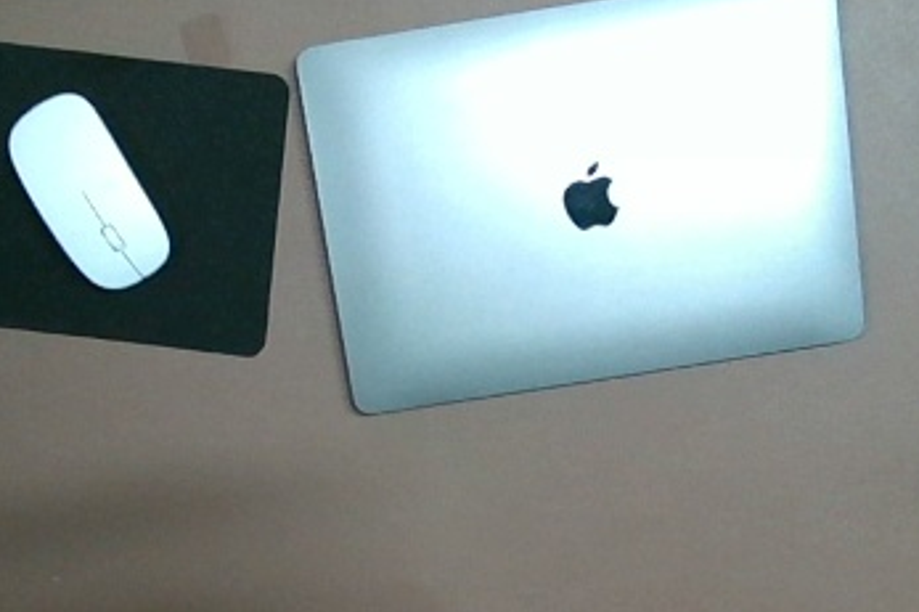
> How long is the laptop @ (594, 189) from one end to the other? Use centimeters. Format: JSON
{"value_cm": 30.4}
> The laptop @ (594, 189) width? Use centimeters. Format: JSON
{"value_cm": 20.9}
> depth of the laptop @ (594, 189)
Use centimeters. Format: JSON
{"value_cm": 58.5}
